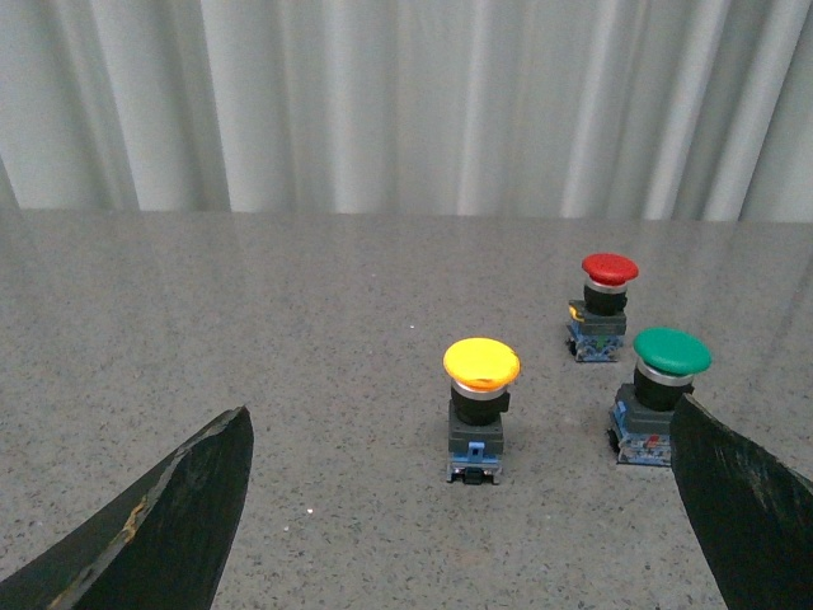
fingertip distance (the yellow button at (480, 362)) (inches) = 6
